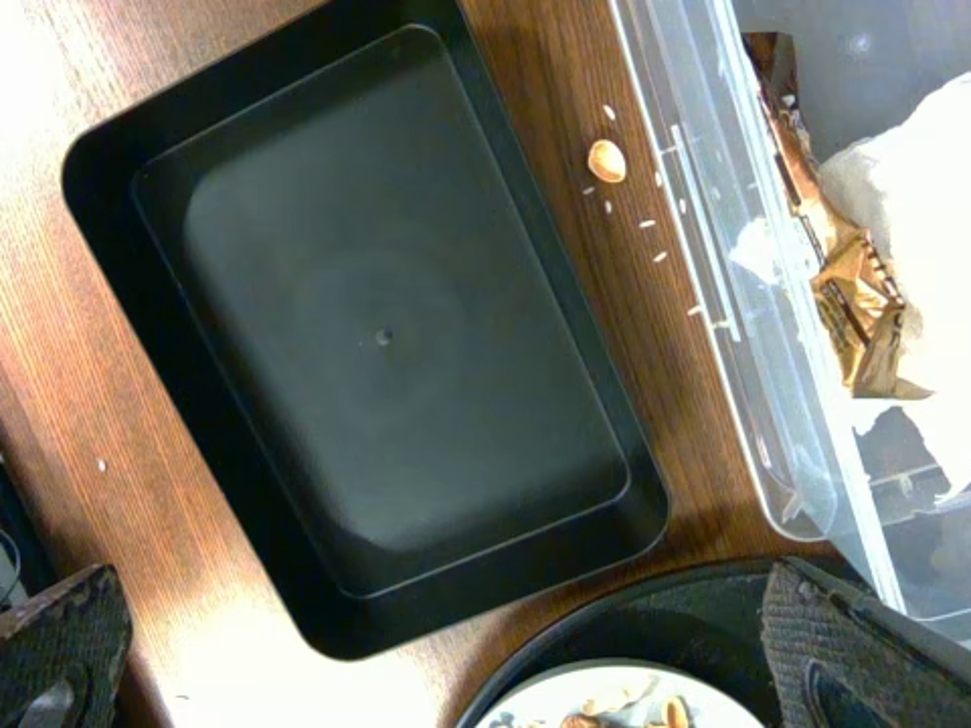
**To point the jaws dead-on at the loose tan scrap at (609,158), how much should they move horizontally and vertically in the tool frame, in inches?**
Right 2.9 in / up 1.0 in.

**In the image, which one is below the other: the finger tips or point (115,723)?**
Point (115,723).

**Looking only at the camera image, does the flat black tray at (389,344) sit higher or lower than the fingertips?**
Higher.

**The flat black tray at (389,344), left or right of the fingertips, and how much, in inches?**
Left 1.2 in.

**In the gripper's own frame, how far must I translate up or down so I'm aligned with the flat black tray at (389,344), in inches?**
Down 2.4 in.

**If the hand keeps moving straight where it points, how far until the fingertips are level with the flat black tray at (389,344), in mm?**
226 mm.

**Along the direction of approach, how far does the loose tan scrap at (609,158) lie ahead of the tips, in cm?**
24.3 cm.

